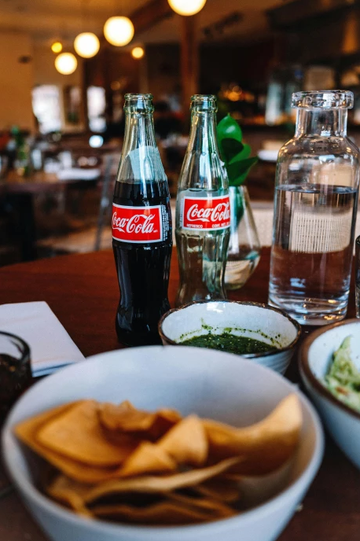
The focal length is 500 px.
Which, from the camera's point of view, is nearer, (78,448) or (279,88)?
(78,448)

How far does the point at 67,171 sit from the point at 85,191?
92 cm

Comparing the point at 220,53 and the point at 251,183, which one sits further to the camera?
the point at 220,53

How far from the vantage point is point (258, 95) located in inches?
464

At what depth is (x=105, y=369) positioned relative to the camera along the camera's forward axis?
47 centimetres

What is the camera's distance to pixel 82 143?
6933 millimetres

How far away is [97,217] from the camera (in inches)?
141

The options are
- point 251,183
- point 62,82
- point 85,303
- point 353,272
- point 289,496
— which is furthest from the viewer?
point 62,82

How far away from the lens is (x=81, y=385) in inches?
17.7

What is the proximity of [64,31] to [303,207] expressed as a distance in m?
11.3

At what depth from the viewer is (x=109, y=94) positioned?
1189 cm

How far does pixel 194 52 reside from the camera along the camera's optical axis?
22.5 ft

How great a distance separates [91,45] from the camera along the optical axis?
218 inches

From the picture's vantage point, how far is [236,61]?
12.1 metres

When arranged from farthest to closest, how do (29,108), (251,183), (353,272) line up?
(29,108) → (251,183) → (353,272)

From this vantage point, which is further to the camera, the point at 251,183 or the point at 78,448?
the point at 251,183

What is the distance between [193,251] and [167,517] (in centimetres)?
54

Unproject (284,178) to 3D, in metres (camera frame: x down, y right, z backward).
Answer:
(-0.15, 0.18, -0.85)

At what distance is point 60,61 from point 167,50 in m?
5.73

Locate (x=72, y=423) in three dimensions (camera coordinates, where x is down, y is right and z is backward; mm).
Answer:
(116, -82, -386)

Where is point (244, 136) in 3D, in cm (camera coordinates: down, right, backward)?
(-188, 91, -704)

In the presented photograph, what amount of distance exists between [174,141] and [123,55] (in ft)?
24.1
